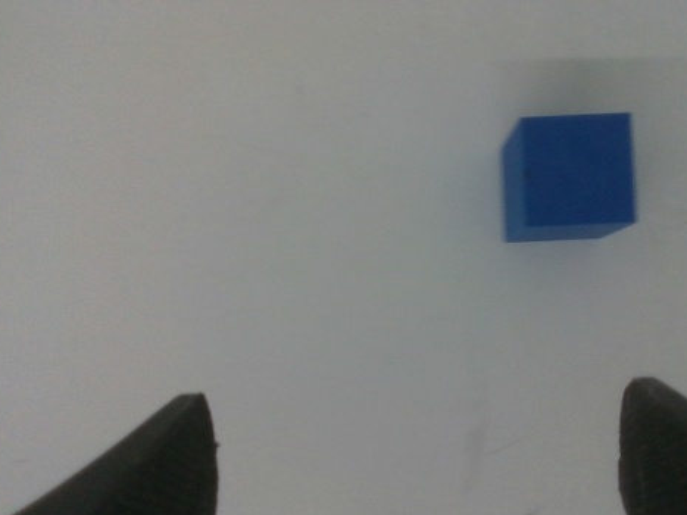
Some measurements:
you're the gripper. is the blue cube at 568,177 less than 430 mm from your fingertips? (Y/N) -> Y
